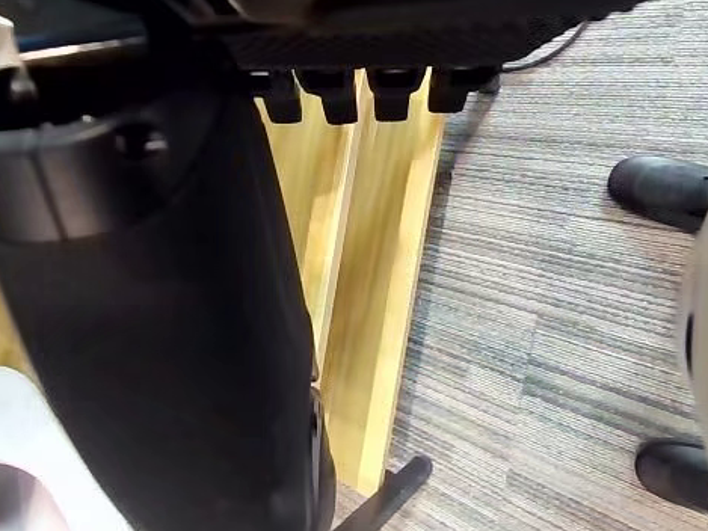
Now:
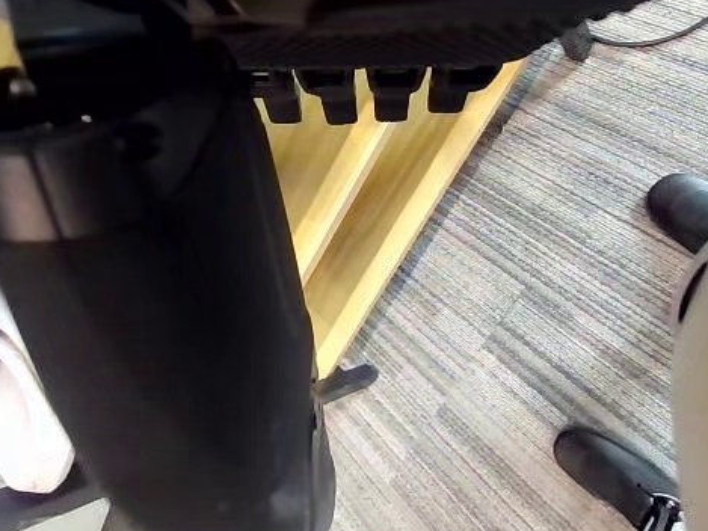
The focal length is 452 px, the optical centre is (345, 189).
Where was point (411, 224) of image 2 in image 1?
[403, 292]
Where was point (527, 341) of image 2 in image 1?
[563, 370]
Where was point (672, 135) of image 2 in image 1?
[603, 127]
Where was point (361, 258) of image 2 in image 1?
[369, 347]
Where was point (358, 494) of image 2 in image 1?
out of view
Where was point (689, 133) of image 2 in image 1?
[618, 120]
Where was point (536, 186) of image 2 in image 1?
[505, 214]
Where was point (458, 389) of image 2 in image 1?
[518, 448]
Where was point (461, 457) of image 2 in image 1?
[550, 524]
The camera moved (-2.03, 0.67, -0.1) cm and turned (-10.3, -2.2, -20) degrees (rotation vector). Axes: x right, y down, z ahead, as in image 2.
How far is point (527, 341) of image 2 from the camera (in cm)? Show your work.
In image 1: (563, 370)
Lens distortion: small
With the camera's turn undone = (563, 370) rotated by (10.3, 2.2, 20) degrees = (511, 347)
Parallax in x = 511 − 527 = -16 px
Pixels from centre = 511 − 345 = 166 px
Depth = (focal length × move right − pixels from centre × move ahead) ÷ parallax = (452 × (-2.03) − 166 × (-0.1)) ÷ (-16) = (-917.56 − (-16.6)) ÷ (-16) = -900.96 ÷ (-16) = 56.3 cm
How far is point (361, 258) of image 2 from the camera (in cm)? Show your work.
In image 1: (369, 347)
Lens distortion: small
With the camera's turn undone = (369, 347) rotated by (10.3, 2.2, 20) degrees = (345, 264)
Parallax in x = 345 − 361 = -16 px
Pixels from centre = 345 − 345 = 0 px
Depth = (focal length × move right − pixels from centre × move ahead) ÷ parallax = (452 × (-2.03) − 0 × (-0.1)) ÷ (-16) = (-917.56 − 0) ÷ (-16) = -917.56 ÷ (-16) = 57.3 cm
